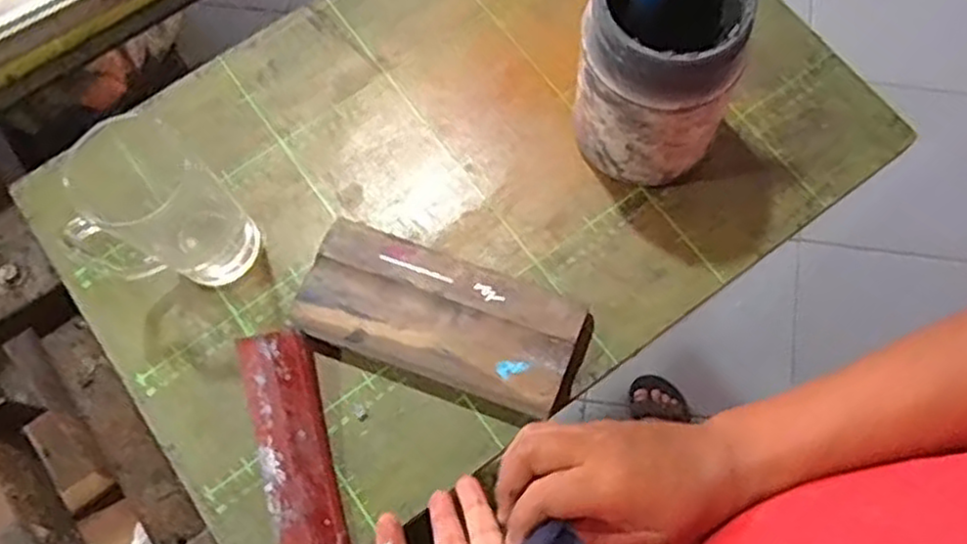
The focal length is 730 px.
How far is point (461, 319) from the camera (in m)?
0.523
